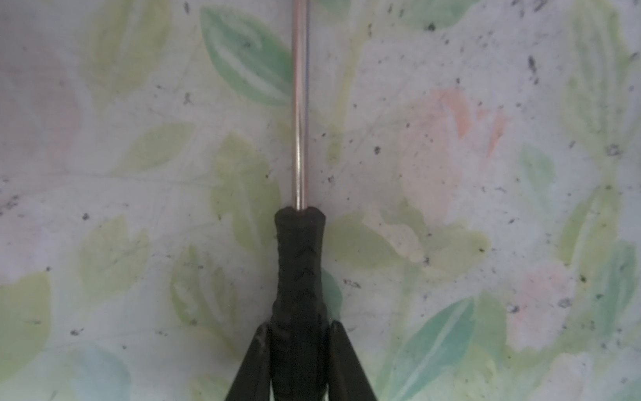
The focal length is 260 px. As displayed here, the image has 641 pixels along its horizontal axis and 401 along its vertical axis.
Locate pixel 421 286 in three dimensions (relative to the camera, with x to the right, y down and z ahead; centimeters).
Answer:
(3.9, 3.1, 10.7)

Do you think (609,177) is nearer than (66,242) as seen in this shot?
No

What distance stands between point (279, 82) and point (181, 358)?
0.314 ft

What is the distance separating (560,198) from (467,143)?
48 mm

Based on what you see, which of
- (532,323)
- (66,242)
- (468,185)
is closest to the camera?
(66,242)

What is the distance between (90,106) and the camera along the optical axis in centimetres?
7.1

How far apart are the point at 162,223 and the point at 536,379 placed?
171mm

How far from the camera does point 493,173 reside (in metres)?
0.10

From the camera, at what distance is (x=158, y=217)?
0.266 ft

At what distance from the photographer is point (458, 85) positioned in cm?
9.3

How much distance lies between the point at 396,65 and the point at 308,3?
0.109 ft

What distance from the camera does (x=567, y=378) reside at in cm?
13.4

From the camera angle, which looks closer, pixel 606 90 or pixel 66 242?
pixel 66 242

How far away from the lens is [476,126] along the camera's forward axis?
9.8 centimetres

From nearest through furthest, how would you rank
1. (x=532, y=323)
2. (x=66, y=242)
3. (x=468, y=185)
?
(x=66, y=242) → (x=468, y=185) → (x=532, y=323)

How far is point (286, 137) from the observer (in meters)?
0.09

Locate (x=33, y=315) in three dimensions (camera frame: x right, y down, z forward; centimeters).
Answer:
(-9.3, 3.5, 7.9)

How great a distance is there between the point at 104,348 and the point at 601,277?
20.0 centimetres

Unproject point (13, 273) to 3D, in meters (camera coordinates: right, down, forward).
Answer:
(-0.096, 0.022, 0.076)

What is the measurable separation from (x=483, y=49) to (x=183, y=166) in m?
0.11

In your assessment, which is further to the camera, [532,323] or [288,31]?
[532,323]

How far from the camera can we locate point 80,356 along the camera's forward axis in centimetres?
8.5

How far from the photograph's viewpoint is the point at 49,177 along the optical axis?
0.07 m
